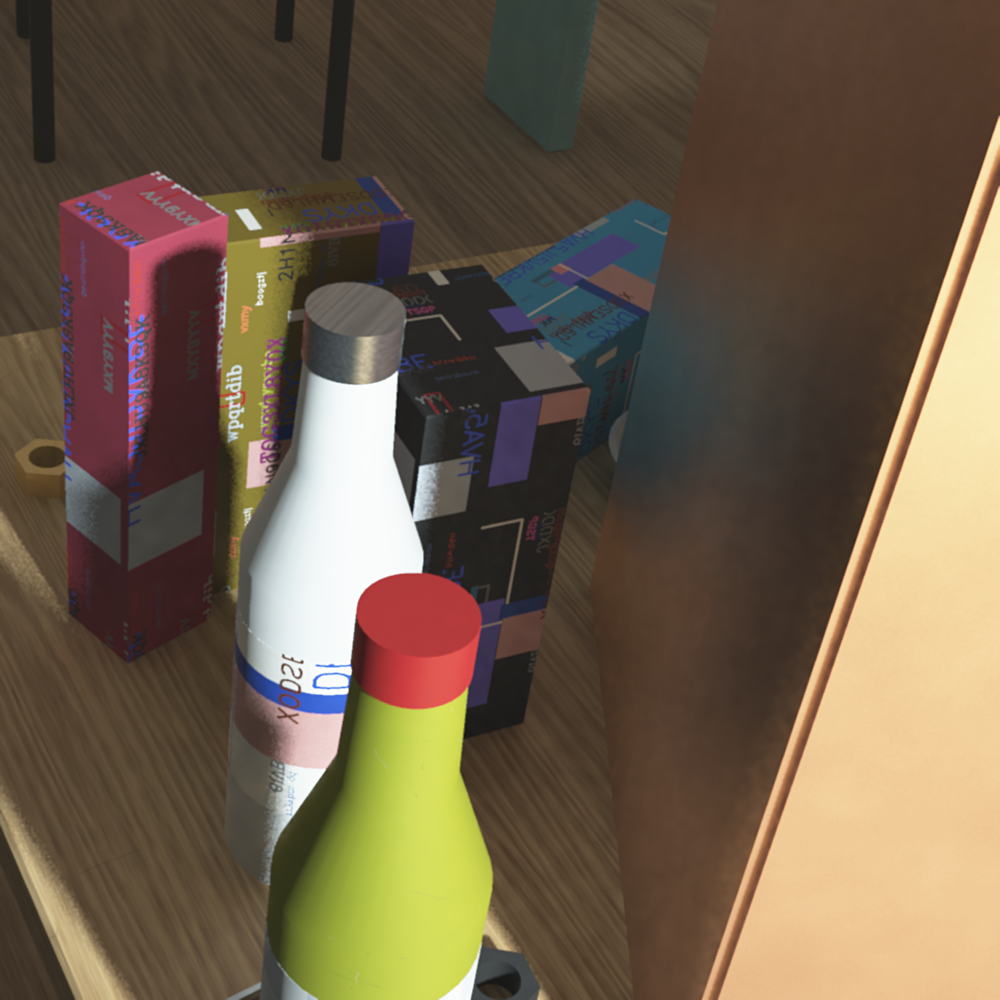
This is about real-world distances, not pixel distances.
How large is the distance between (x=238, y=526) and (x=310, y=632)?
18.8 centimetres

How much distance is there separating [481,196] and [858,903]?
1.937m

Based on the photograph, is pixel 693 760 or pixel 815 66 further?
pixel 693 760

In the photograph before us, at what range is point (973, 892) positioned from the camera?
0.486 metres

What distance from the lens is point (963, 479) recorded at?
39.5 cm

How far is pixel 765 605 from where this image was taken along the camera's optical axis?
48.5cm

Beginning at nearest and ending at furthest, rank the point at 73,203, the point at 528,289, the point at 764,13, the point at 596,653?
1. the point at 764,13
2. the point at 73,203
3. the point at 596,653
4. the point at 528,289

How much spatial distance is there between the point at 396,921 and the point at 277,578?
0.141 m

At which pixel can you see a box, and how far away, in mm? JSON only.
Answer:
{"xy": [141, 407], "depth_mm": 637}

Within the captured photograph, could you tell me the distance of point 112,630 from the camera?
2.324ft

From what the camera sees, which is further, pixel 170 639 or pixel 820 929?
pixel 170 639

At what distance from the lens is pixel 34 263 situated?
206.7 centimetres

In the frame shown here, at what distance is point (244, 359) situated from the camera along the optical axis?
2.234 feet

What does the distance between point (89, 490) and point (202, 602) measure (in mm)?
78

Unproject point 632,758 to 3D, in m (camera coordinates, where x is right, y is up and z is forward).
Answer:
(0.050, -0.097, 0.656)

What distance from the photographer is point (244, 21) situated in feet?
8.828

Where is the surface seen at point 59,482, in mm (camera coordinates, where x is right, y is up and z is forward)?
(-198, 8, 782)

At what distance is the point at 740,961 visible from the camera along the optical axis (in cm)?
50.2
